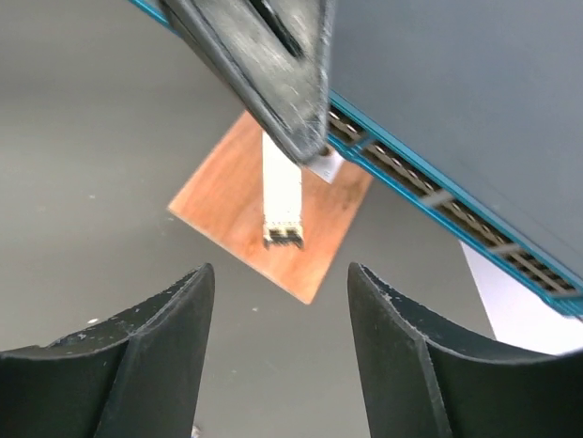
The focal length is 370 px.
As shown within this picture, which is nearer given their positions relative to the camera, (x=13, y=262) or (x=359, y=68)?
(x=359, y=68)

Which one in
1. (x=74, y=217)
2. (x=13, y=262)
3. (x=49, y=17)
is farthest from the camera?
(x=49, y=17)

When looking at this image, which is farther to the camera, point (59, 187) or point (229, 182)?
point (229, 182)

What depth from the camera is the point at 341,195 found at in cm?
56.0

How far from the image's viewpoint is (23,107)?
0.427m

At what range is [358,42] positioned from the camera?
236mm

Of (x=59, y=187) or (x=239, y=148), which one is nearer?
(x=59, y=187)

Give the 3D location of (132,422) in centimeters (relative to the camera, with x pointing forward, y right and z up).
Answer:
(6.9, -3.0, -3.9)

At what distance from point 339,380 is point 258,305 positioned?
0.148 meters

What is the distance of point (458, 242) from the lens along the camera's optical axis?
0.646 metres

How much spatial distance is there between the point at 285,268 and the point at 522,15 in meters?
0.363

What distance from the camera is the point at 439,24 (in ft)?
0.884

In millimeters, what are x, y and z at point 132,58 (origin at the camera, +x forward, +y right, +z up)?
(497, -216, 218)

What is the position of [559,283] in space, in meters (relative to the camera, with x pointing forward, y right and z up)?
(0.269, 0.197, -0.047)

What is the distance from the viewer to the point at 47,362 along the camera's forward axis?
0.042 m

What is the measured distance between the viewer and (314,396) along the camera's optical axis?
468 mm

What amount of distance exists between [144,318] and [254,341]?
39.1 centimetres

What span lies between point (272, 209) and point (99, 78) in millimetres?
452

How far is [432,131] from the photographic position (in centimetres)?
23.9

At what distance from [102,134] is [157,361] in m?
0.448

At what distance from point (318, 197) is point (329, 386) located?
0.259 m

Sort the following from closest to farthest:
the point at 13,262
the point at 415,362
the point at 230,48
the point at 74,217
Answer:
the point at 415,362 < the point at 230,48 < the point at 13,262 < the point at 74,217

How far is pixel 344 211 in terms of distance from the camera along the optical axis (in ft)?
1.820
